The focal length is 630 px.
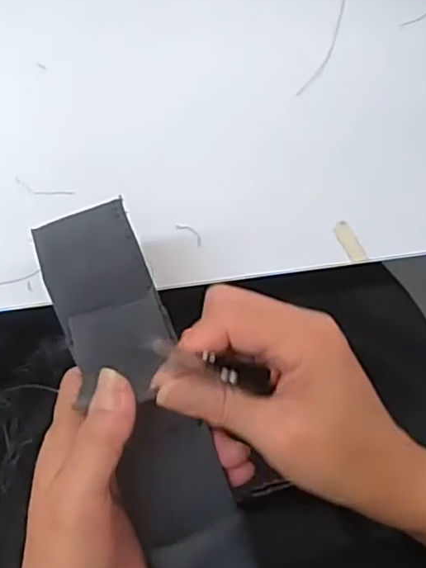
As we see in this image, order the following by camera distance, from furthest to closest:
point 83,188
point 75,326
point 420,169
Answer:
point 420,169, point 83,188, point 75,326

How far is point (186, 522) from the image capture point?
279mm

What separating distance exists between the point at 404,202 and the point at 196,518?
22.0cm

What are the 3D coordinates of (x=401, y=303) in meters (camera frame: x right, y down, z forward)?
(0.136, 0.014, 0.462)

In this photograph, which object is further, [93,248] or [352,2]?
[352,2]

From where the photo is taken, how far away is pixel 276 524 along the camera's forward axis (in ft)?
1.065

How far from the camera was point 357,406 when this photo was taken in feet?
0.814

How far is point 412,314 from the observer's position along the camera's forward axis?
46.2cm

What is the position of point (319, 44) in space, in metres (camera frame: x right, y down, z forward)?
(0.060, -0.135, 0.358)

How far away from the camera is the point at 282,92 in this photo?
35.7 cm

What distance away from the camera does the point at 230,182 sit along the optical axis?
35.7 centimetres

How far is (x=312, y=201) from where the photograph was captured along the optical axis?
0.367m

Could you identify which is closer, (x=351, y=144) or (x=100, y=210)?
(x=100, y=210)

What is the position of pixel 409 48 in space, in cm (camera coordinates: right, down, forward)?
(11.2, -13.5, 36.6)

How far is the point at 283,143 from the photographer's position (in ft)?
1.183

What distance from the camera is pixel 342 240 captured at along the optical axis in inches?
14.59

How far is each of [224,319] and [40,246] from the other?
0.292 feet

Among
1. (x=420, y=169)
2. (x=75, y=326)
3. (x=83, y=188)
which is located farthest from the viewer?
(x=420, y=169)

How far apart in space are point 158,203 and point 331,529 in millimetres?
194

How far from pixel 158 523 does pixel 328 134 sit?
0.229 m

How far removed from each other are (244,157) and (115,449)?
185 millimetres

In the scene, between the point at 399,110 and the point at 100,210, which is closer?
the point at 100,210

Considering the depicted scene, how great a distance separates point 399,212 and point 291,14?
13.0 centimetres
